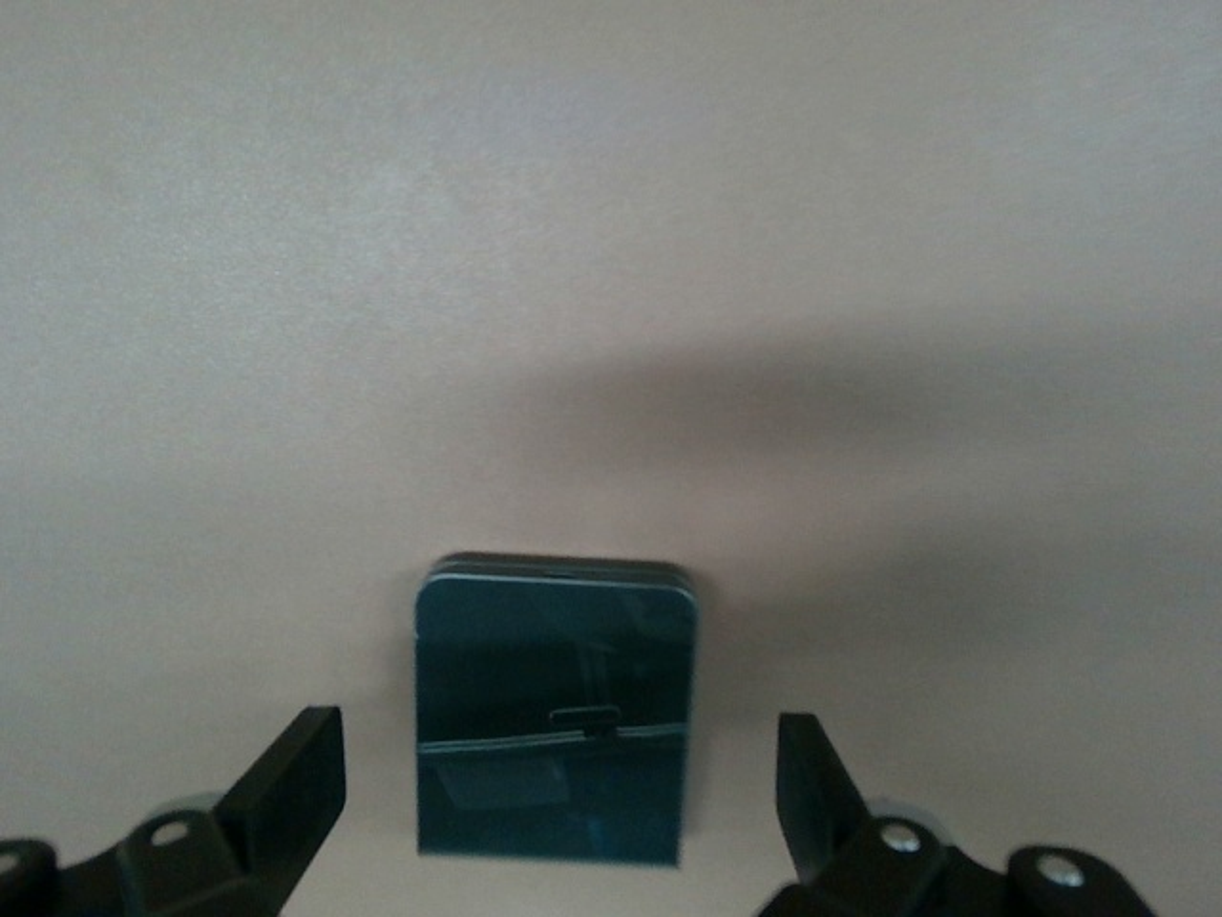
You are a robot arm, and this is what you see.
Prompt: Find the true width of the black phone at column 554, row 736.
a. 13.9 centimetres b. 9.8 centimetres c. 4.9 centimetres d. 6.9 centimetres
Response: d

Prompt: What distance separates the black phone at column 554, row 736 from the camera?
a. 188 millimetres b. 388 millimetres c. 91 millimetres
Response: a

